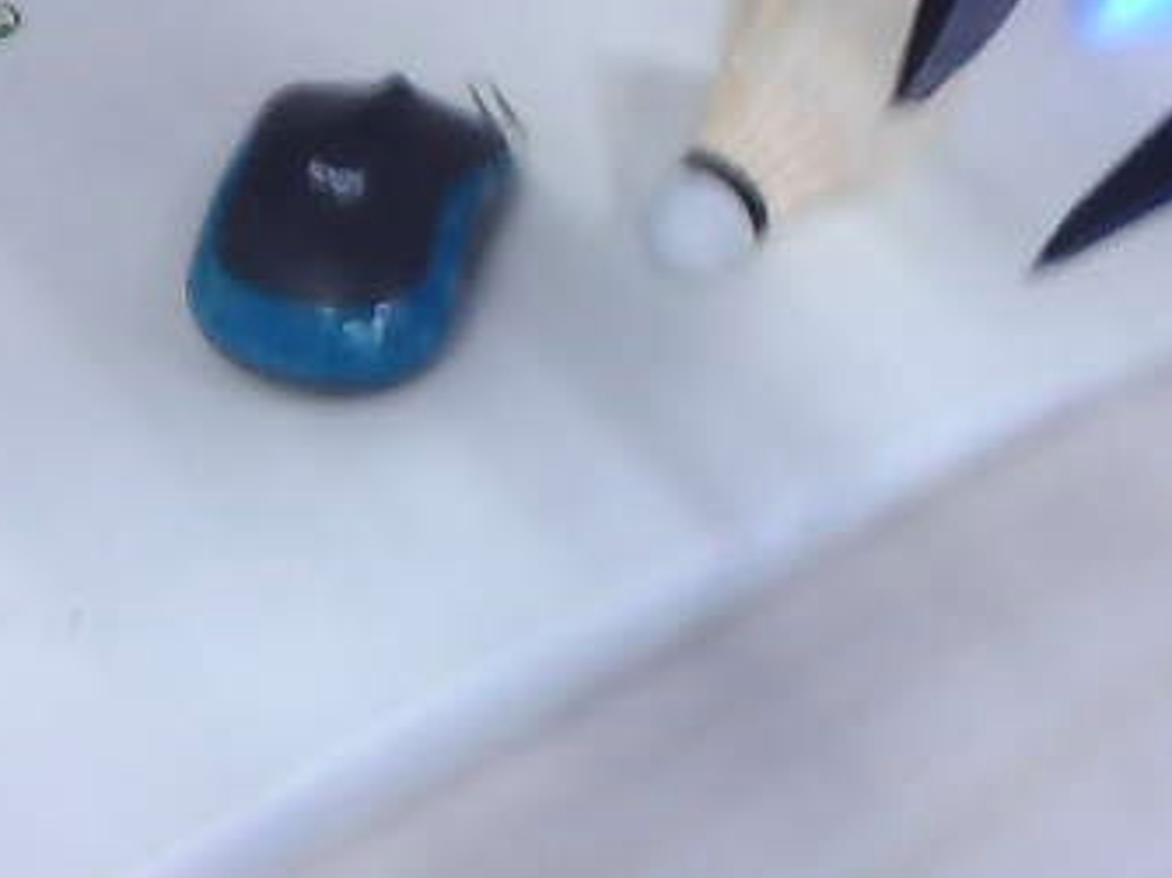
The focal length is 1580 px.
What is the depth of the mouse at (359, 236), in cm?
32.3
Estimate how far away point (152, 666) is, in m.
0.294
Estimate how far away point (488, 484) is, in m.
0.336
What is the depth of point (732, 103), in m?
0.400
